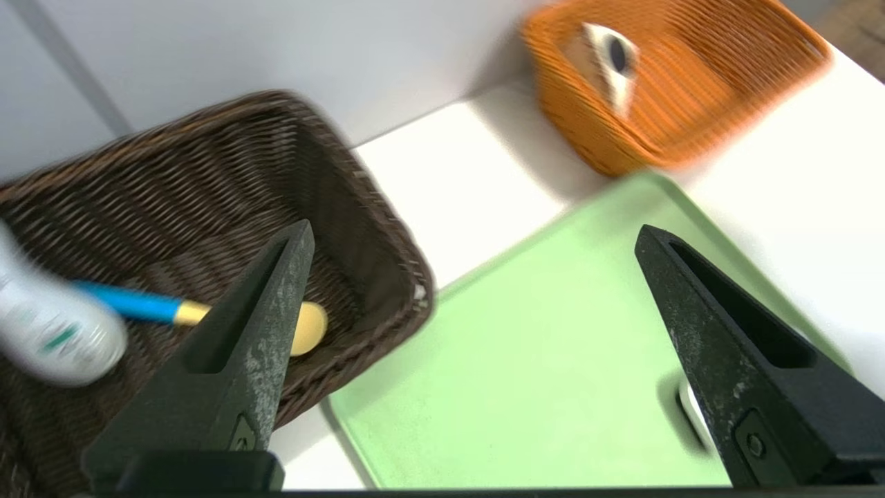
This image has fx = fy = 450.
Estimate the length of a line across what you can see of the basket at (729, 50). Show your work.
Physical size: about 23.8 cm
Edge pixels: (538, 87), (792, 87)
Apparent size = 792 - 538 = 254 px
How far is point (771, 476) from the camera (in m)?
0.074
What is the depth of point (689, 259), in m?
0.104
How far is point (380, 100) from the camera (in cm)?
39.8
